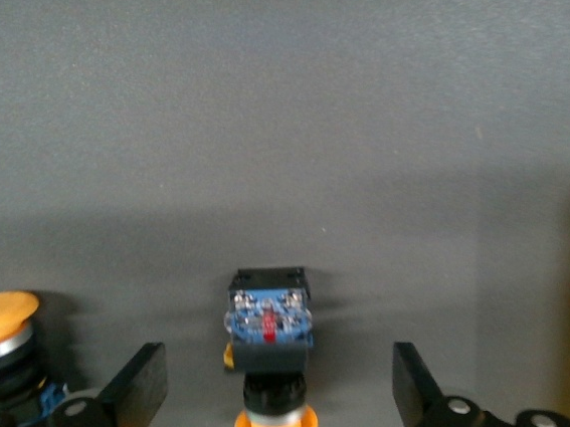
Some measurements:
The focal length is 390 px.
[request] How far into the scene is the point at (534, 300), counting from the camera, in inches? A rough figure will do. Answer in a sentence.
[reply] The z-distance from the camera to the point at (534, 300) is 7 inches.
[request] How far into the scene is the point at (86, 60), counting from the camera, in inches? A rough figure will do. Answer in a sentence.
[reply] The z-distance from the camera to the point at (86, 60) is 7 inches.
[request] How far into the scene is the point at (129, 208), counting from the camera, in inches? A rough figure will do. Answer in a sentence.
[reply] The z-distance from the camera to the point at (129, 208) is 7 inches.
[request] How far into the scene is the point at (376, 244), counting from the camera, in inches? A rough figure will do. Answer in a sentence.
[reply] The z-distance from the camera to the point at (376, 244) is 7 inches.
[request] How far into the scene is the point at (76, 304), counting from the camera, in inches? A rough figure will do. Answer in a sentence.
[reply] The z-distance from the camera to the point at (76, 304) is 8 inches.
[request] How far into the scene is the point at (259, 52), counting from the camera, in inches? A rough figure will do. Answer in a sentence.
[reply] The z-distance from the camera to the point at (259, 52) is 7 inches.
